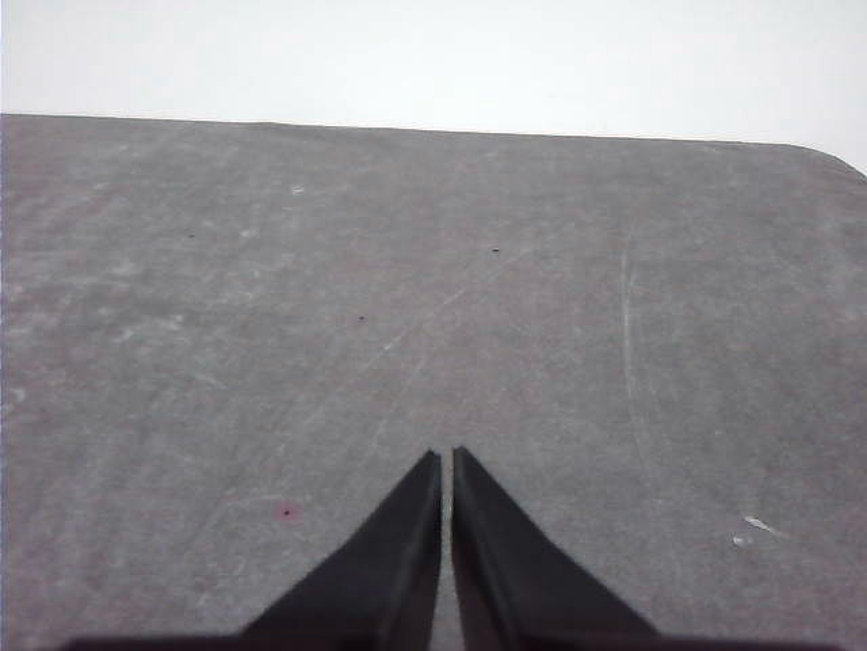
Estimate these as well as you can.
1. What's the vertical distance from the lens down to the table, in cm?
20.5cm
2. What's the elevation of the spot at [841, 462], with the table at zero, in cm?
0.0cm
